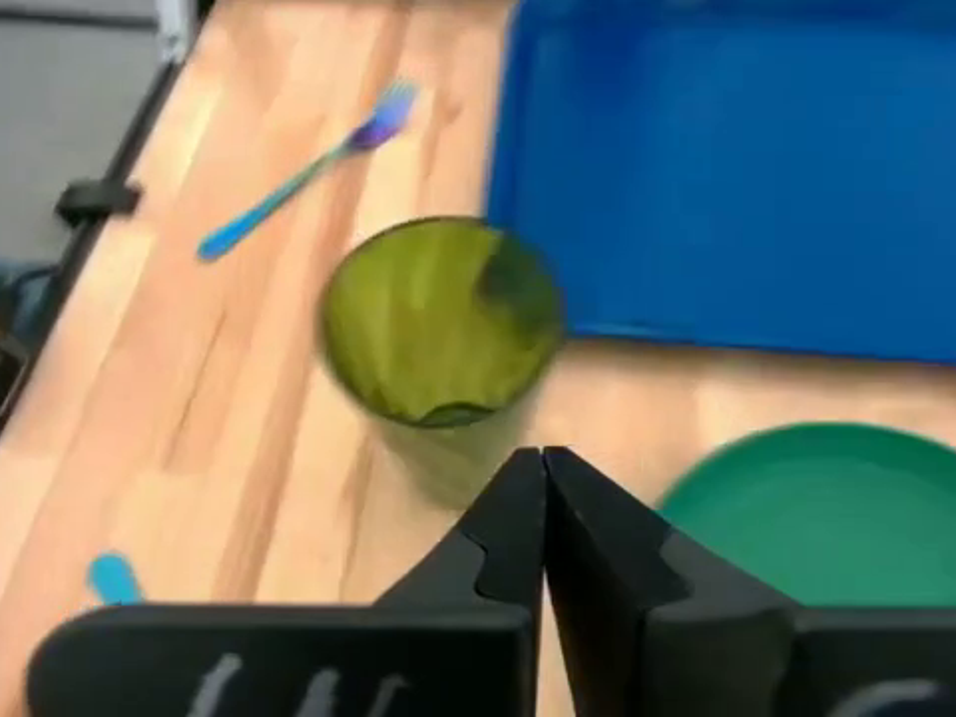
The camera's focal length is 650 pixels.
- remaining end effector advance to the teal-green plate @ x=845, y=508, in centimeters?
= 19.2
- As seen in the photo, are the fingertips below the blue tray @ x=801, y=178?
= Yes.
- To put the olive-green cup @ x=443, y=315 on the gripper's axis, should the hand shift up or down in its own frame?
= down
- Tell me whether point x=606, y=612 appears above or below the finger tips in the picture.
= Below.
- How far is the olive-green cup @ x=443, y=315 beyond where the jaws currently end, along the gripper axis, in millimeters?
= 169
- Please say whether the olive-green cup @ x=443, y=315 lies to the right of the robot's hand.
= No.
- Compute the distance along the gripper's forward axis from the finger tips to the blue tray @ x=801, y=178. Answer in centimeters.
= 36.6
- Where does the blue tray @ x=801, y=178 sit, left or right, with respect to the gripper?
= right
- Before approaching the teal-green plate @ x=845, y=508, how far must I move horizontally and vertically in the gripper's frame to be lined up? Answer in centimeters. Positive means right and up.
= +18.3, -13.3
